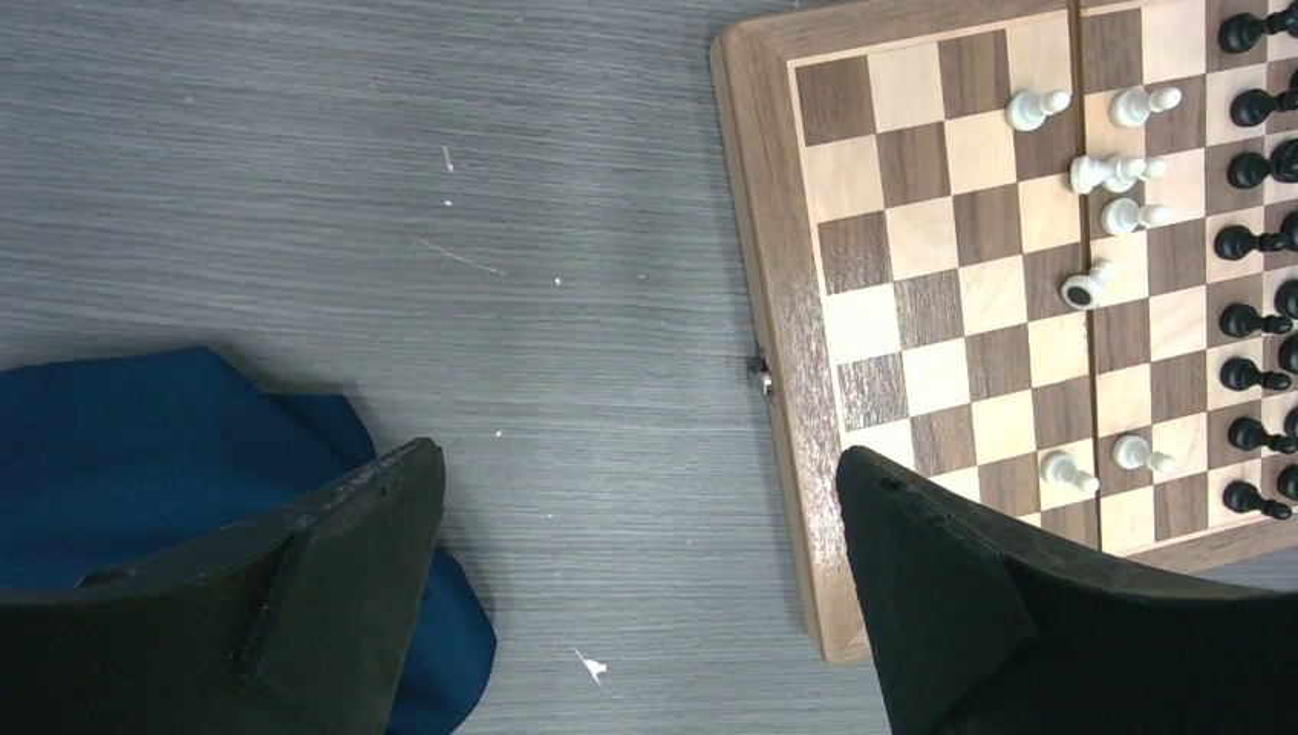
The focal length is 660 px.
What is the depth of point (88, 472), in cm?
21.9
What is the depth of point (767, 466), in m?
0.318
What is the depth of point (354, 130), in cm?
26.8
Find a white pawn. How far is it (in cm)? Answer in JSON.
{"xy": [1029, 107], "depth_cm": 26.8}
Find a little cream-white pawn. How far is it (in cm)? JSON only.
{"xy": [1138, 103], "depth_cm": 27.3}
